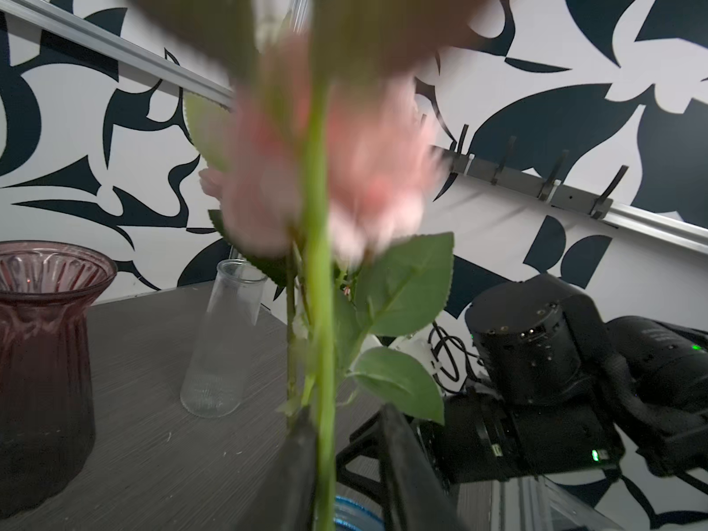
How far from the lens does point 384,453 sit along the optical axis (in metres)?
0.080

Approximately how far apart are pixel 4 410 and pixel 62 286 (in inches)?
3.99

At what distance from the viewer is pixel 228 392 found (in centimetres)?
43.9

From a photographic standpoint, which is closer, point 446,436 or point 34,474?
point 446,436

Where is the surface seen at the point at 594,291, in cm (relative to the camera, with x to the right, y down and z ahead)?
(39.8, 4.0, 50.8)

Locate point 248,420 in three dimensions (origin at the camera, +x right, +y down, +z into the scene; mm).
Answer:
(-160, 218, 448)

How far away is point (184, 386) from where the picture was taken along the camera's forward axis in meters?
0.433

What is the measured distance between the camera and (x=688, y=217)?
44.4 cm

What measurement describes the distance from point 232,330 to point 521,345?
0.356 meters

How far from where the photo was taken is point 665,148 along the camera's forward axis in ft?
1.464

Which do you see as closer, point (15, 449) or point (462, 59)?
point (15, 449)

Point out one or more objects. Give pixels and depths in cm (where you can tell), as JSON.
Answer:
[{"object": "dark red vase", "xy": [26, 367], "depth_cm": 24.1}, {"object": "green stem", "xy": [321, 322]}, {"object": "clear vase", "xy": [228, 339]}]

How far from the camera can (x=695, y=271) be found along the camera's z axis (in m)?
0.452

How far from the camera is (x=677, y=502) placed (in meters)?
0.500

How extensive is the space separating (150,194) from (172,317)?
23.9 centimetres

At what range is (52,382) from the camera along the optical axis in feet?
0.844

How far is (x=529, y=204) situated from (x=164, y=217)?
73.3cm
